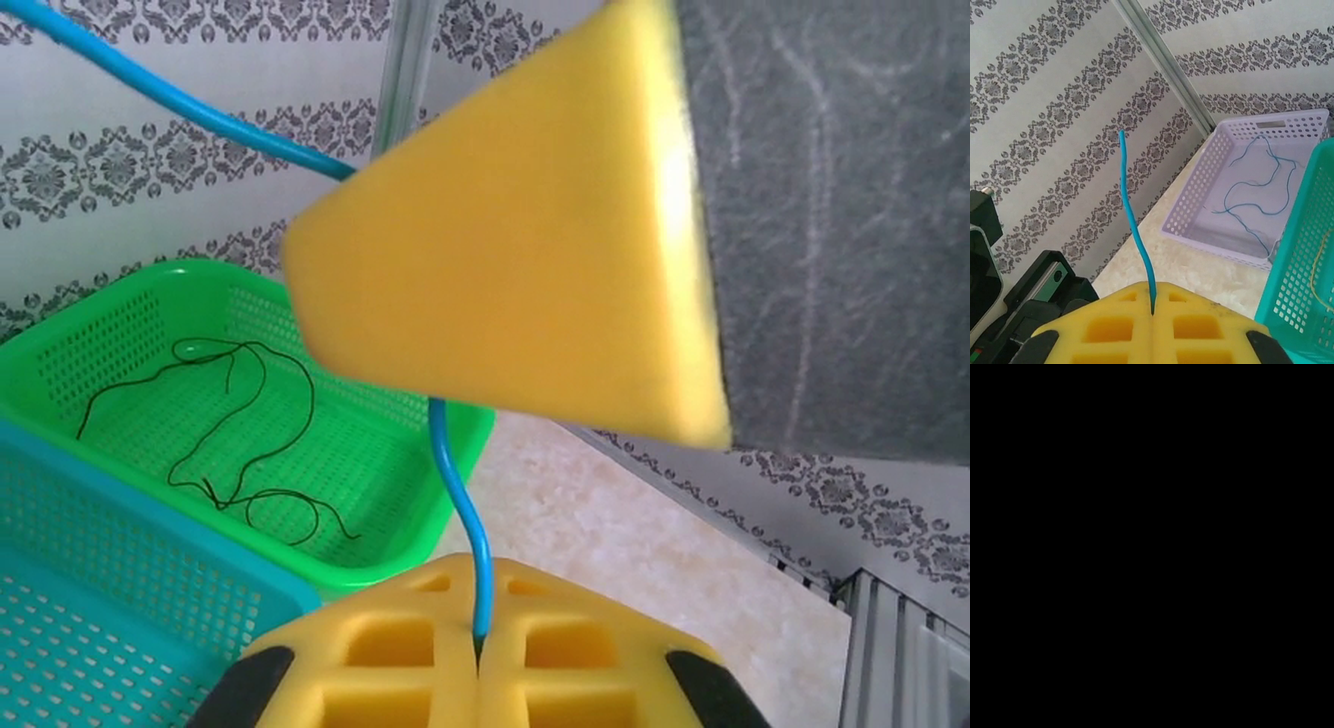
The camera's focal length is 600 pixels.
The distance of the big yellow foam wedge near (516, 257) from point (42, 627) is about 50.6 cm.
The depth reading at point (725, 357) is 4.5 cm.
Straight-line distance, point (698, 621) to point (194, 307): 58.9 cm.
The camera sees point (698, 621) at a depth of 55.5 cm.
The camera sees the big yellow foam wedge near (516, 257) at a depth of 4.7 cm.
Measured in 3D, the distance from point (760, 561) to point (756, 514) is 8.6 cm.
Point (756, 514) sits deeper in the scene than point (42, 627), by 29.8 cm.
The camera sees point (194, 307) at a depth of 62.1 cm.
